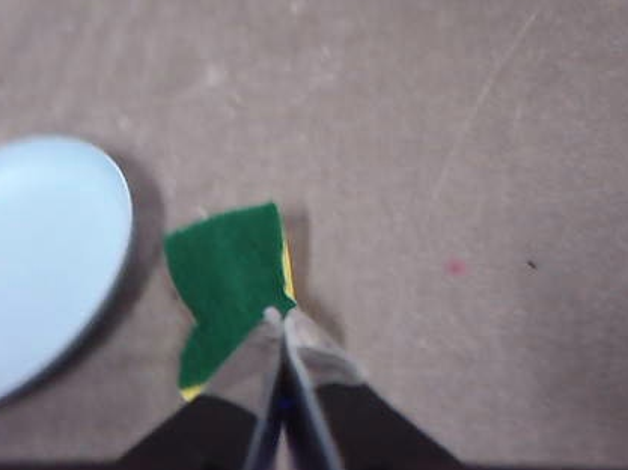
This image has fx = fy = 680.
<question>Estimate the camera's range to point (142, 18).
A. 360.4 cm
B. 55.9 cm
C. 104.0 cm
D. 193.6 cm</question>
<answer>B</answer>
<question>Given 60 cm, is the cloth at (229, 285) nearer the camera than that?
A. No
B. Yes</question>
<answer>B</answer>
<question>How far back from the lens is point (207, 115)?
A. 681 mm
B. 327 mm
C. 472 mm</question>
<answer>C</answer>
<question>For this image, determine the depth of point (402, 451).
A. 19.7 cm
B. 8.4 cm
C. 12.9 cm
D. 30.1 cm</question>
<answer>B</answer>
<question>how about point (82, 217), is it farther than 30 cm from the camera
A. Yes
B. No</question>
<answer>A</answer>
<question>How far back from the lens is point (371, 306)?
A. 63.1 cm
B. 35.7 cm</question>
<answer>B</answer>
